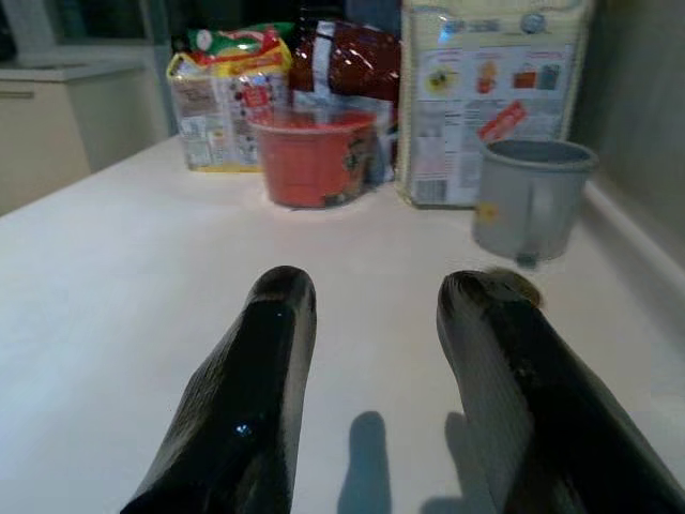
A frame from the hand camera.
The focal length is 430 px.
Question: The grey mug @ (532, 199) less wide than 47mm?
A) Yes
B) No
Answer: B

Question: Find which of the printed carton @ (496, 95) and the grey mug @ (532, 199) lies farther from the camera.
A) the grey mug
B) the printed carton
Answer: B

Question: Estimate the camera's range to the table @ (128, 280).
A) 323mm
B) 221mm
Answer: A

